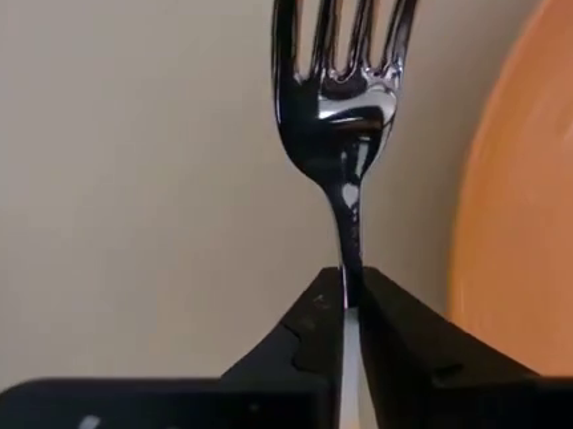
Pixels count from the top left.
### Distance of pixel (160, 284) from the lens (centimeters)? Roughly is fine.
16 centimetres

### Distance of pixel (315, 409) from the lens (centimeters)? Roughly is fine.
4 centimetres

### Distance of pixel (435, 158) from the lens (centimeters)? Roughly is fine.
16 centimetres

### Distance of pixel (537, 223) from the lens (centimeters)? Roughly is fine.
15 centimetres

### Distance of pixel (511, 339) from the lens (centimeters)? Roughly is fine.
15 centimetres

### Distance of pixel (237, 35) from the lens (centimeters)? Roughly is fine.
15 centimetres

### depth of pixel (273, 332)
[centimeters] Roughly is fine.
7 centimetres

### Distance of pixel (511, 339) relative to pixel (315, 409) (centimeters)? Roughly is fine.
14 centimetres

